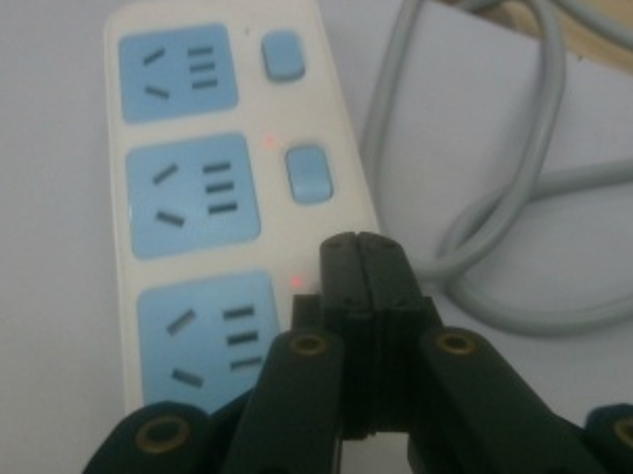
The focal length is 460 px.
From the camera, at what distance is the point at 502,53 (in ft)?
0.61

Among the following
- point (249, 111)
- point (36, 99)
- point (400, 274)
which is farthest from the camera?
point (36, 99)

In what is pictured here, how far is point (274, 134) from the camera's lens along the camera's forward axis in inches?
5.27

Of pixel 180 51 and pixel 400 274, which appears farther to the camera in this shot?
pixel 180 51

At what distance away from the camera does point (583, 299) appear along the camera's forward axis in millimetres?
150

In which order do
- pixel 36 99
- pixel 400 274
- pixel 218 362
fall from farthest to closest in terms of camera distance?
pixel 36 99 > pixel 218 362 > pixel 400 274

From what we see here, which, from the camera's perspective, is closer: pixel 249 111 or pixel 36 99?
pixel 249 111

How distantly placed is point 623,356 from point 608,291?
0.070 feet

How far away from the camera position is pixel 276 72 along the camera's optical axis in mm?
140

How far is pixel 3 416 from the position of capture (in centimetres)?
13.2

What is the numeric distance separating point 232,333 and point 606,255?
0.13 m

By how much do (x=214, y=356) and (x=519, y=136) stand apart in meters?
0.14

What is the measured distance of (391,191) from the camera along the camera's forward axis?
162mm

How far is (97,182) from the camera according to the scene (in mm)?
159

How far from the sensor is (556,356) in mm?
144

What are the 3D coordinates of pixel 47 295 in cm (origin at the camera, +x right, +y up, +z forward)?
(-8.7, -1.9, 14.5)

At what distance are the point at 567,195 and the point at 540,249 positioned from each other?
25 mm

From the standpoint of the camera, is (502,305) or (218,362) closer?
(218,362)

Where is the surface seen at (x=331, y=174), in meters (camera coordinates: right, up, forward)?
(0.004, 0.018, 0.130)

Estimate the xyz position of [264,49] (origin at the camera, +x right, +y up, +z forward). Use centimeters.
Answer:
(-1.6, 5.9, 14.3)

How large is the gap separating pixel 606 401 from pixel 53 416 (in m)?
0.17

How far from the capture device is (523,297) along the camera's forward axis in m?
0.15

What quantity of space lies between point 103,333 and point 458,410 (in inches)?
4.72
